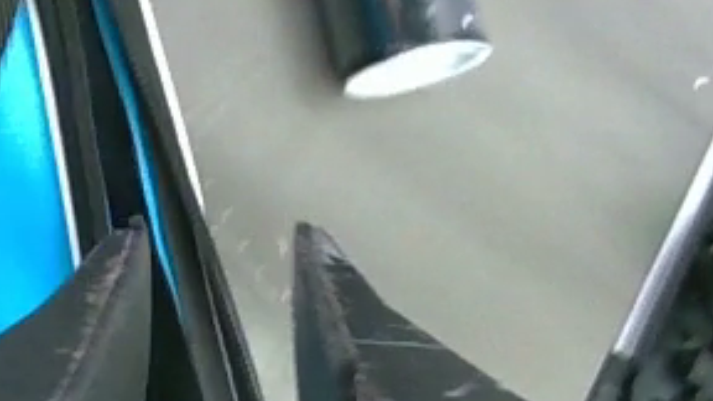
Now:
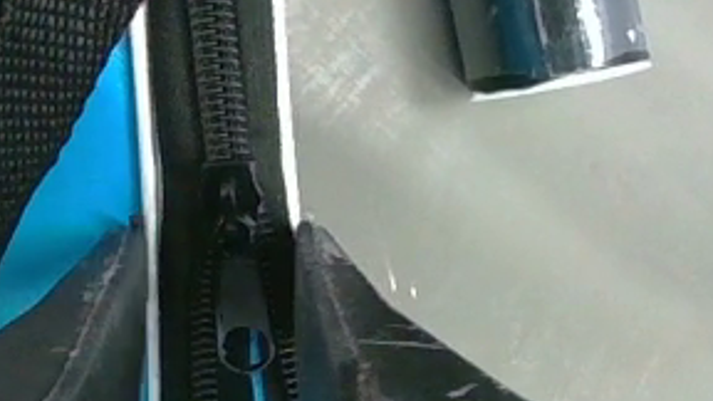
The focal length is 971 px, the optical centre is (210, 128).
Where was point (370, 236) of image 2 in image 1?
[262, 202]
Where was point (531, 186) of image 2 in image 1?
[404, 173]
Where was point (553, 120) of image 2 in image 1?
[421, 119]
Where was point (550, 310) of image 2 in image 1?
[428, 281]
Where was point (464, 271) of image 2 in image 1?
[347, 240]
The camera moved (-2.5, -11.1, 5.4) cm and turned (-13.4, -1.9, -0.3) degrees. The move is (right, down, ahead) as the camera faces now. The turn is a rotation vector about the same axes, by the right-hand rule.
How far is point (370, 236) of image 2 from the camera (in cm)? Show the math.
Match in image 1: (262, 202)
Lens distortion: small
Corrected for the turn = (262, 202) rotated by (13.4, 1.9, 0.3) degrees = (295, -26)
Disparity in y = -26 - 236 = -262 px
Pixels from centre = -26 - 128 = -154 px
Depth = (focal length * move down - pixels from centre * move ahead) / disparity = (971 * (-11.1) - (-154) * 5.4) / (-262) = (-10778.1 - (-831.6)) / (-262) = -9946.5 / (-262) = 38.0 cm
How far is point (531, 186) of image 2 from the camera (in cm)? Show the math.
Match in image 1: (404, 173)
Lens distortion: small
Corrected for the turn = (404, 173) rotated by (13.4, 1.9, 0.3) degrees = (442, -56)
Disparity in y = -56 - 186 = -242 px
Pixels from centre = -56 - 128 = -184 px
Depth = (focal length * move down - pixels from centre * move ahead) / disparity = (971 * (-11.1) - (-184) * 5.4) / (-242) = (-10778.1 - (-993.6)) / (-242) = -9784.5 / (-242) = 40.4 cm
